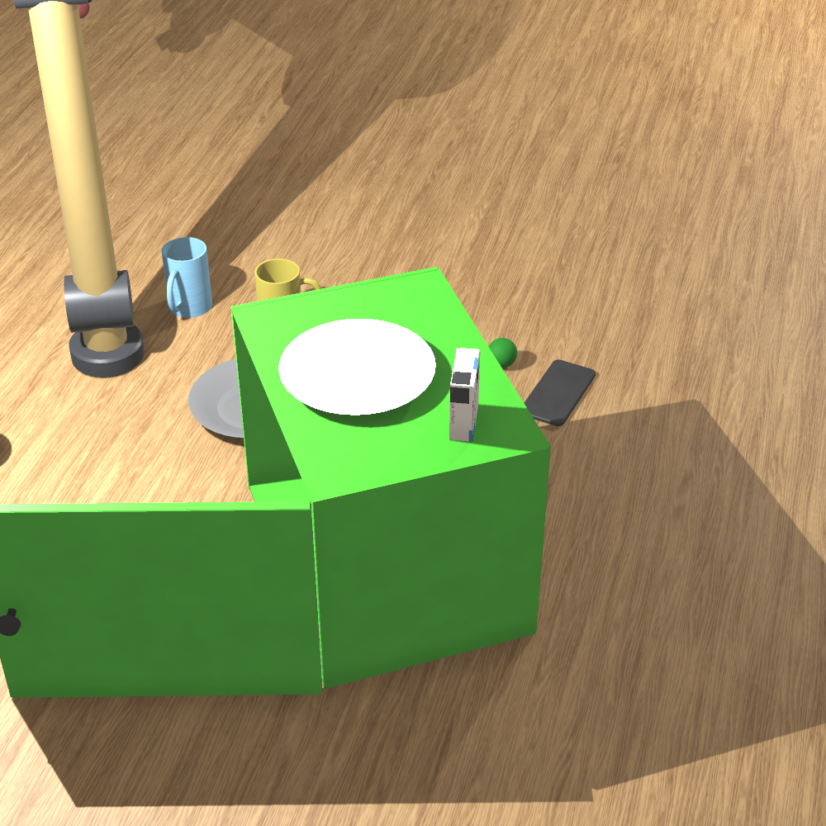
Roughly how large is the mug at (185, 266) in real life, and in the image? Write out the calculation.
Physical span: about 13.2 cm
Endpoints: (182, 237), (191, 316)
Span in pixels = sqrt((191 - 182)^2 + (316 - 237)^2) = 80 px
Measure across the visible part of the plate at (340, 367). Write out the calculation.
Physical span: about 19.0 cm
Endpoints: (278, 367), (434, 367)
Span in pixels = 434 - 278 = 156 px
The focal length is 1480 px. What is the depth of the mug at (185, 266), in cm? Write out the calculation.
Distance = focal length * physical span / span in pixels = 1480 * 13.2 / 80 = 244.2 cm
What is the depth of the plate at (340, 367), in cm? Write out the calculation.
Distance = focal length * physical span / span in pixels = 1480 * 19.0 / 156 = 180.3 cm
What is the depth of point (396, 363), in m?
1.829
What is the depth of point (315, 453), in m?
1.704
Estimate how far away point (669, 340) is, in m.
2.400
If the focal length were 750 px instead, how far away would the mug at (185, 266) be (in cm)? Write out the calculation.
Distance = focal length * physical span / span in pixels = 750 * 13.2 / 80 = 123.8 cm
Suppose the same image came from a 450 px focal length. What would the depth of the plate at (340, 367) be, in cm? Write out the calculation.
Distance = focal length * physical span / span in pixels = 450 * 19.0 / 156 = 54.8 cm
